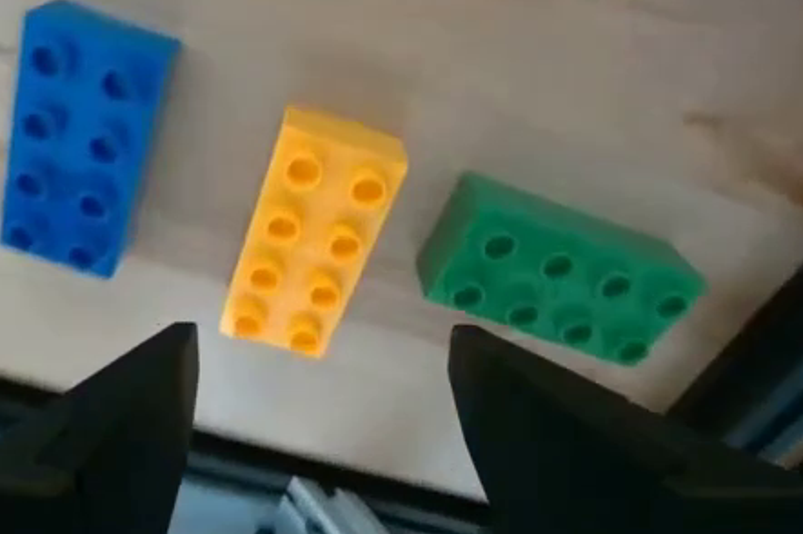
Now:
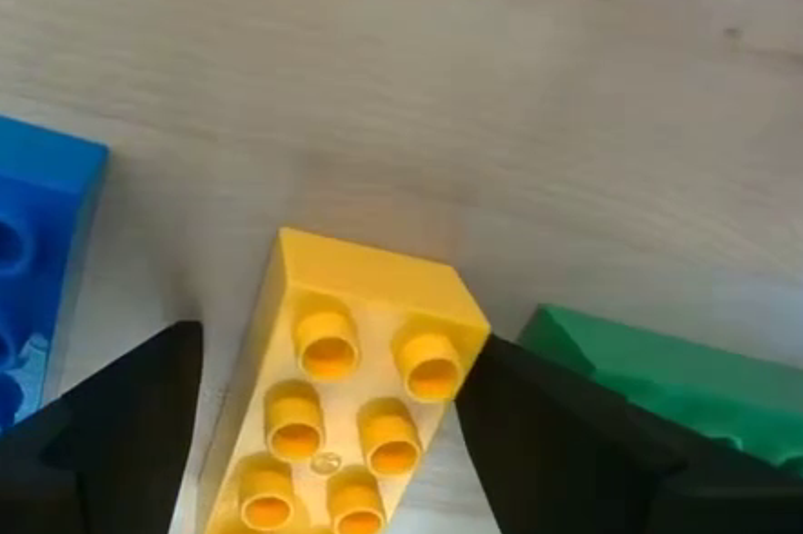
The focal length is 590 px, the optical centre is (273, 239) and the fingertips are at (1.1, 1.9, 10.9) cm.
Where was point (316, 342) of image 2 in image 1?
[293, 162]
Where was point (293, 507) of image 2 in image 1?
[279, 278]
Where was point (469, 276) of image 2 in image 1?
[411, 145]
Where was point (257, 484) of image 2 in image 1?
[257, 259]
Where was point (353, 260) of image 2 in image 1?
[331, 124]
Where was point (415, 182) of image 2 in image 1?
[376, 77]
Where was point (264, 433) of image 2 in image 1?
[260, 227]
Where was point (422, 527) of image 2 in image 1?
[360, 336]
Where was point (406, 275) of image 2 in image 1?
[365, 136]
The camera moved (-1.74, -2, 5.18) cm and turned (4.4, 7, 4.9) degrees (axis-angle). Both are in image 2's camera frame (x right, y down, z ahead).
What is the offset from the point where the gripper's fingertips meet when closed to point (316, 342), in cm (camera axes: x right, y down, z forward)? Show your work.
In image 1: (293, 162)
Lens distortion: small
With the camera's turn undone = (293, 162) rotated by (-4.4, -7, -4.9) degrees = (216, 209)
Parallax in y = 209 - 342 = -133 px
Pixels from centre = 209 - 239 = -30 px
Depth = (focal length × move down - pixels from centre × move ahead) / parallax = (590 × (-2) - (-30) × 5.18) / (-133) = (-1180 - (-155.4)) / (-133) = -1024.6 / (-133) = 7.7 cm
Right of the camera = (x - centre x) × depth / focal length = (316 - 273) × 7.7 / 590 = 0.6 cm
Down from the camera = (y - centre y) × depth / focal length = (342 - 239) × 7.7 / 590 = 1.3 cm
From the fingertips = (right, down, depth) - fingertips = (0.6, 1.3, 7.7) - (1.1, 1.9, 10.9) = (-0.5, -0.6, -3.2) cm
Between the fingers? maybe
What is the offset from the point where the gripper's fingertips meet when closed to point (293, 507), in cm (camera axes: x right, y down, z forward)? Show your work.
In image 1: (279, 278)
Lens distortion: small
With the camera's turn undone = (279, 278) rotated by (-4.4, -7, -4.9) degrees = (212, 327)
Parallax in y = 327 - 507 = -180 px
Pixels from centre = 327 - 239 = 88 px
Depth = (focal length × move down - pixels from centre × move ahead) / parallax = (590 × (-2) - 88 × 5.18) / (-180) = (-1180 - 455.84) / (-180) = -1635.84 / (-180) = 9.1 cm
Right of the camera = (x - centre x) × depth / focal length = (293 - 273) × 9.1 / 590 = 0.3 cm
Down from the camera = (y - centre y) × depth / focal length = (507 - 239) × 9.1 / 590 = 4.1 cm
From the fingertips = (right, down, depth) - fingertips = (0.3, 4.1, 9.1) - (1.1, 1.9, 10.9) = (-0.8, 2.2, -1.8) cm
Between the fingers? maybe
